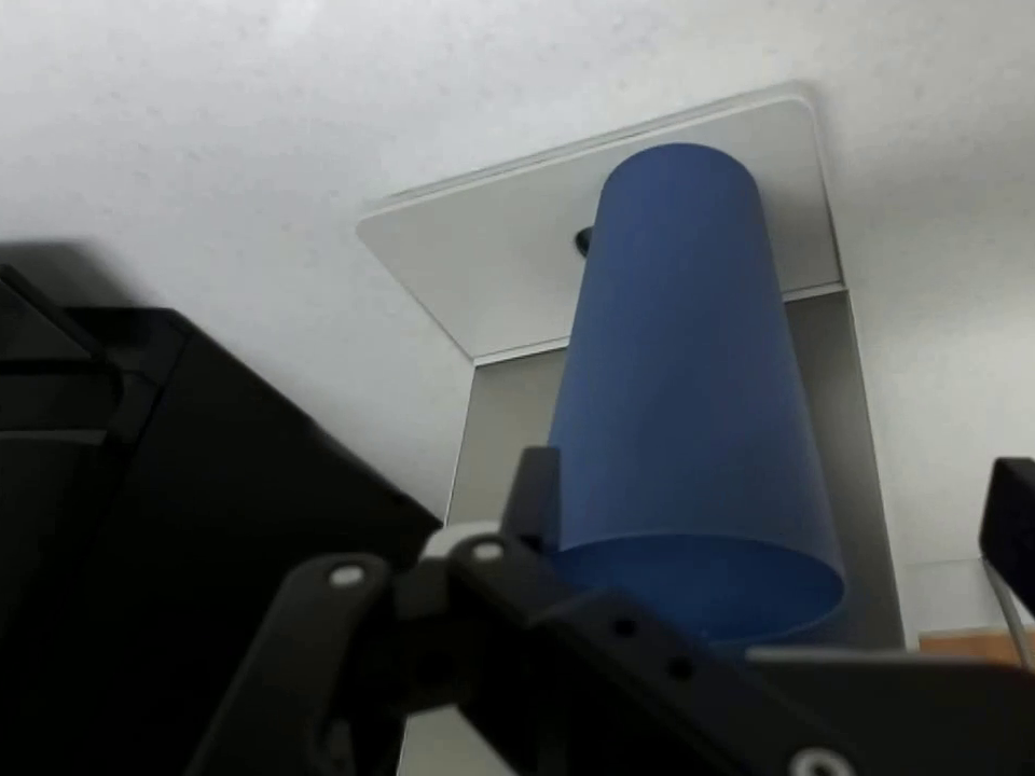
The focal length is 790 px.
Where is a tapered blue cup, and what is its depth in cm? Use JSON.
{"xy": [689, 365], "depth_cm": 21.0}
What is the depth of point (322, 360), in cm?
42.2
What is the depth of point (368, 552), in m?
0.503
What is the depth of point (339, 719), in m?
0.084
